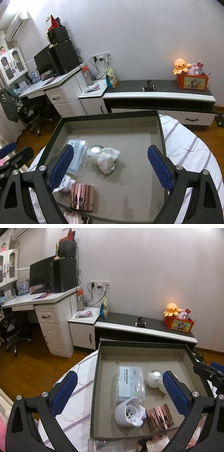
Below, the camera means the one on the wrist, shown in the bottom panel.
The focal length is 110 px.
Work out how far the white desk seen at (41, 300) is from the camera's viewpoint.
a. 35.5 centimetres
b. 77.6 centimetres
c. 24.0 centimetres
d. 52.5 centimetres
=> b
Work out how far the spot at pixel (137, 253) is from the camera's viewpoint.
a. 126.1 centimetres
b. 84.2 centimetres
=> b
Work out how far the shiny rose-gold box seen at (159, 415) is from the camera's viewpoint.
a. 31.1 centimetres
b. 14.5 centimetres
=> b
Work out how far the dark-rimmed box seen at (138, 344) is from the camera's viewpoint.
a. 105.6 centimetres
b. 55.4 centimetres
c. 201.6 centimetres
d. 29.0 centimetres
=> d
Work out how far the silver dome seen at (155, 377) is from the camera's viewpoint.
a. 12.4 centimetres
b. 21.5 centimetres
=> b
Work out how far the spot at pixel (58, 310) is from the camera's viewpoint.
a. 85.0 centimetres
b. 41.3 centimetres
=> a
